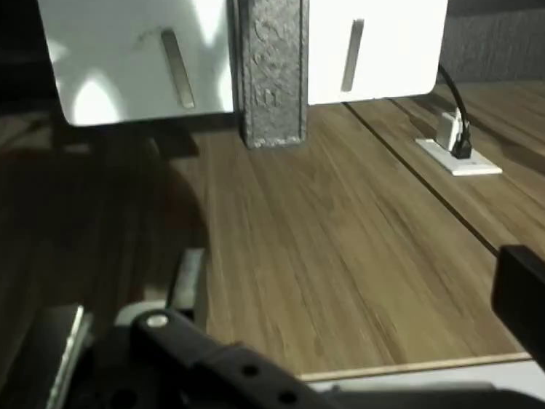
The camera sees the outlet at pixel <476, 166> at a depth of 33.4 inches.
The distance between the lens and the white plug at pixel <447, 129> is 35.0 inches.
The camera's distance to the white panel at pixel <113, 30> comes out to 15.3 inches.
The distance from the camera to the gray block at pixel <272, 62> is 15.5 inches.
Of the spot at pixel <333, 312> and the spot at pixel <538, 50>, the one nearer the lens is the spot at pixel <333, 312>.
